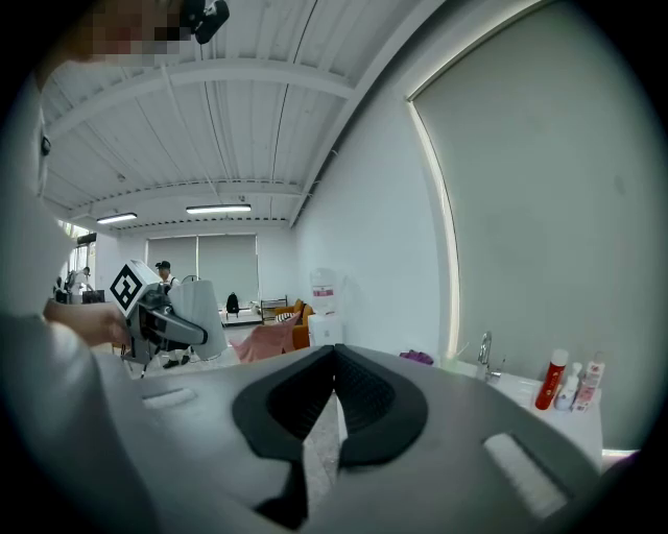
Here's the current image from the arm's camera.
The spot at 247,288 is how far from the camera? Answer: 428.6 centimetres
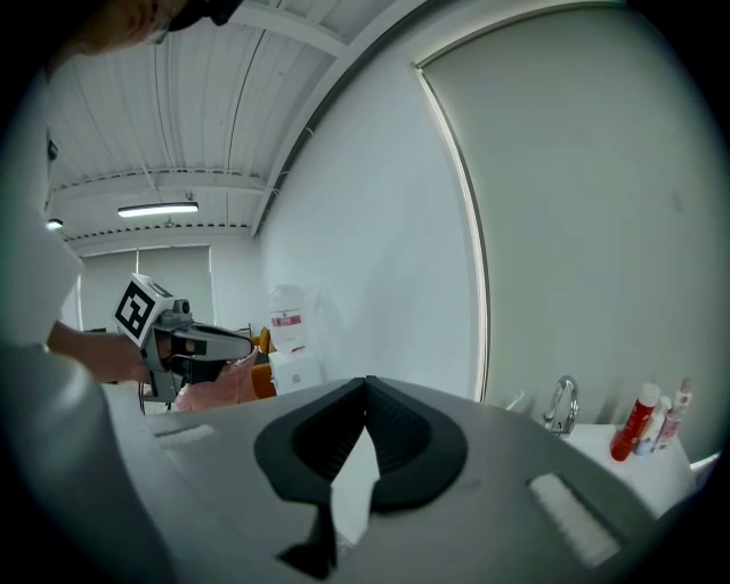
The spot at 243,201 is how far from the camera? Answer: 249.8 centimetres
